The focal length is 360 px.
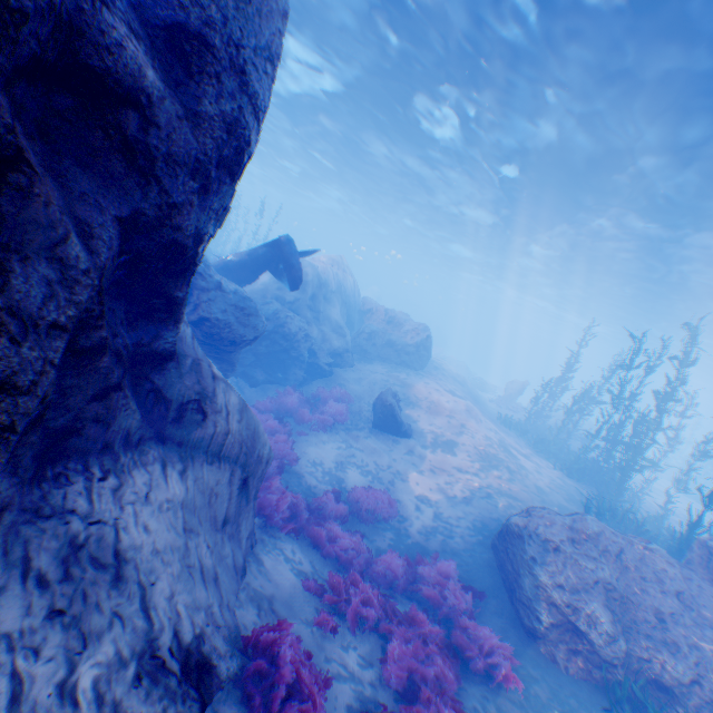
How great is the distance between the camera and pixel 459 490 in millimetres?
11836

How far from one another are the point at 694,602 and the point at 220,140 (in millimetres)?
12404

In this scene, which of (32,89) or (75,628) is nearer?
(32,89)

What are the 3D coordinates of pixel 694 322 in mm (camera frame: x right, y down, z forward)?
(27016, -2715, 28484)

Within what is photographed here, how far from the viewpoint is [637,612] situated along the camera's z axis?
7.58 m

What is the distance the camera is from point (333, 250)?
2840 inches

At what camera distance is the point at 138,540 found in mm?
3543

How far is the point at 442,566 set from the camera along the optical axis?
841cm

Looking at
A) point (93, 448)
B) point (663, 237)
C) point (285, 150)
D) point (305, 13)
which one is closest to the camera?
point (93, 448)

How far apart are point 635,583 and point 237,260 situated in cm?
1535

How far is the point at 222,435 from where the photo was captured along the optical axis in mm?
5176

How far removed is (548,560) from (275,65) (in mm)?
9992

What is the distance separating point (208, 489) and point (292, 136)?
99.5 ft

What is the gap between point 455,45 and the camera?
12461 millimetres

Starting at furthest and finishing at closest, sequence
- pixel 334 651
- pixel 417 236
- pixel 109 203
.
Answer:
pixel 417 236
pixel 334 651
pixel 109 203

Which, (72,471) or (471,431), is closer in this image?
(72,471)

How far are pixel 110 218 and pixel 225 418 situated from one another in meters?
3.25

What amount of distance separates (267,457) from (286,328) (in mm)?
9667

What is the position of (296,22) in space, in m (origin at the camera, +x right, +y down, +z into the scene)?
(-2.51, -14.05, 15.02)

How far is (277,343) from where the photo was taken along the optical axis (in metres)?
15.6

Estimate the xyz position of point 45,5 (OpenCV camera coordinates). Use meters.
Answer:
(-1.50, -1.70, 1.72)

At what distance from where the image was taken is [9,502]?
2.66 metres

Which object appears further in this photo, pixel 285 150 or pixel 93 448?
pixel 285 150
